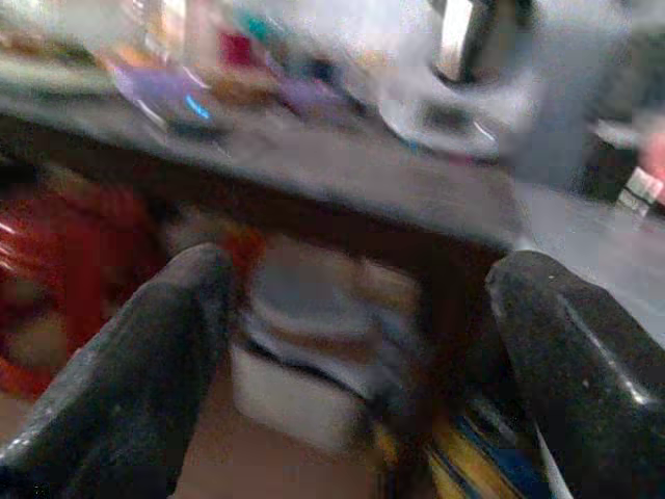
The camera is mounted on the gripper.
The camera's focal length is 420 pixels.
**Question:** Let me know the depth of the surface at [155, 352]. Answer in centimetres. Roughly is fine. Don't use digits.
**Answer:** Six centimetres

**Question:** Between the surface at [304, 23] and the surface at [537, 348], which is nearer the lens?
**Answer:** The surface at [537, 348]

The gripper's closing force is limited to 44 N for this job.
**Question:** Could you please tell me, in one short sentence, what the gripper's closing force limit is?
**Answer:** The closing force limit is 44 N.

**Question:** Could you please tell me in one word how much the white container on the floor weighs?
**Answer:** Unknown

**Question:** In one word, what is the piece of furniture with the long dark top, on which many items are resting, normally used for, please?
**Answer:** Storage

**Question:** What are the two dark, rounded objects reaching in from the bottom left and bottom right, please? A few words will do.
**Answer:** The gripper's fingers

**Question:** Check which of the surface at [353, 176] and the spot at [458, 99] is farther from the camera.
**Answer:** The spot at [458, 99]

